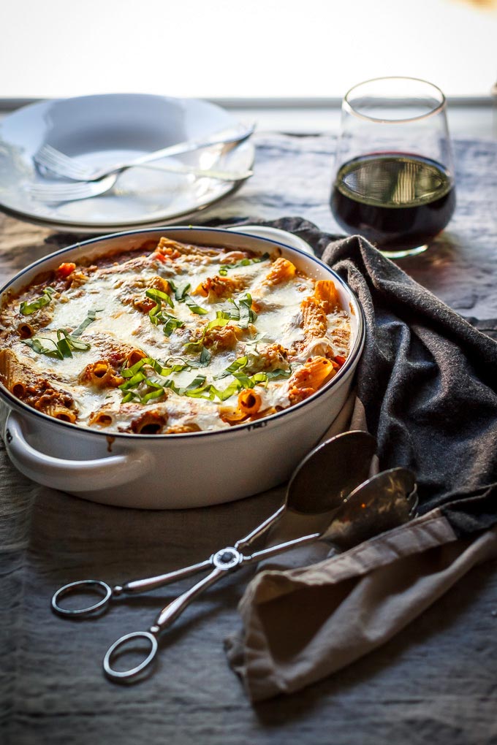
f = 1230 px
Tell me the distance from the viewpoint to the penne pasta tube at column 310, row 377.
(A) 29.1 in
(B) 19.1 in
A
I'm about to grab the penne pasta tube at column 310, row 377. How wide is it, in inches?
0.6 in
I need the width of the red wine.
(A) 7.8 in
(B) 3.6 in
B
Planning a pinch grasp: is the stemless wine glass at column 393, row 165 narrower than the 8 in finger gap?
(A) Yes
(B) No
A
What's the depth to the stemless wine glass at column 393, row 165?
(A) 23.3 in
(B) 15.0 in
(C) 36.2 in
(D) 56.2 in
C
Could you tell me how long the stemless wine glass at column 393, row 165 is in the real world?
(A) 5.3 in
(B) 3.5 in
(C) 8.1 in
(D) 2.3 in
A
